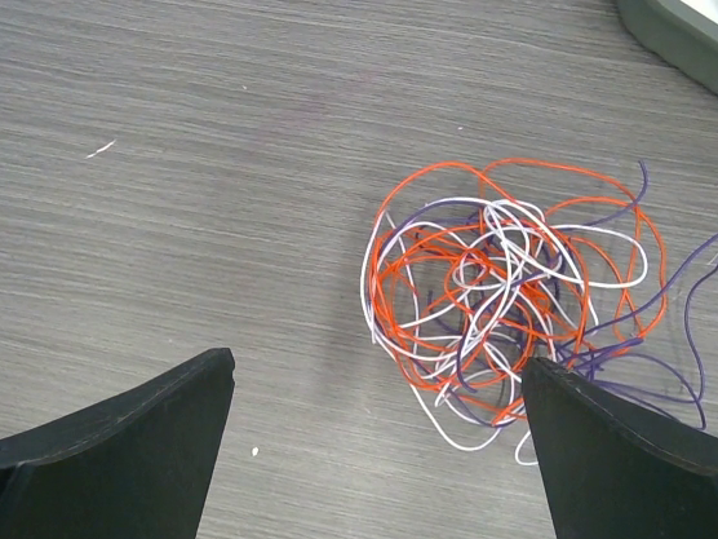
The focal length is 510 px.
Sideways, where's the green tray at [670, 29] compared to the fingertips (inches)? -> 6.8 to the right
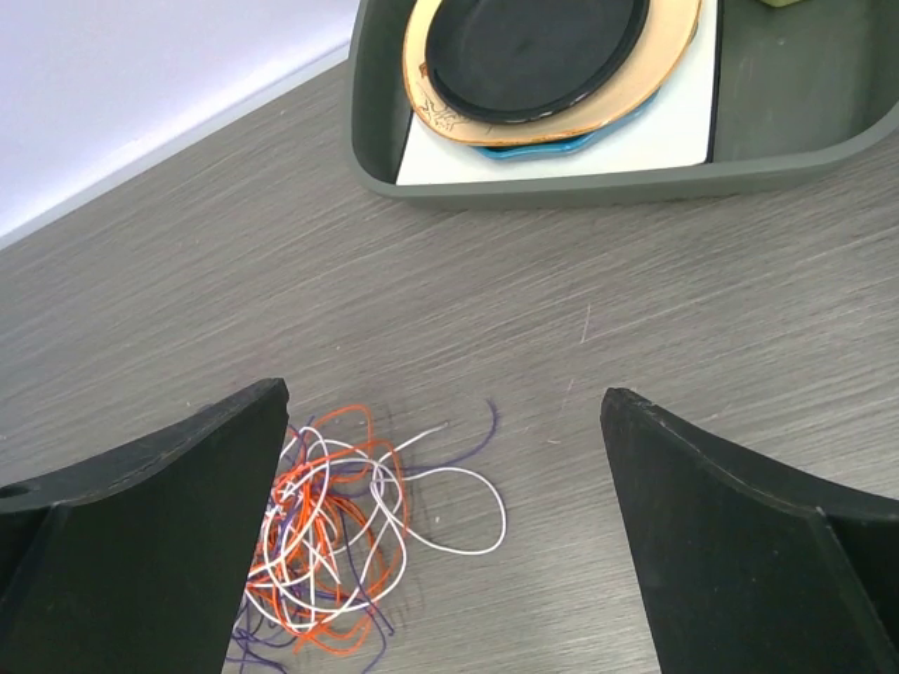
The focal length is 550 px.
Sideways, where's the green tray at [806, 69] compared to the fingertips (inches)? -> 8.8 to the right
